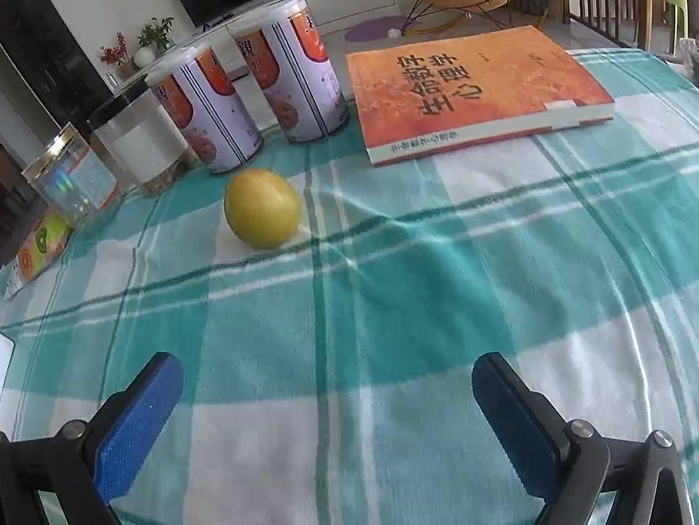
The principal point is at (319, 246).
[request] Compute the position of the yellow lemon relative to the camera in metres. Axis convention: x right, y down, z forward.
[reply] [-0.038, -0.029, 0.204]
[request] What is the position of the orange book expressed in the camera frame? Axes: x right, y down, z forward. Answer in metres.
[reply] [0.075, -0.120, 0.233]
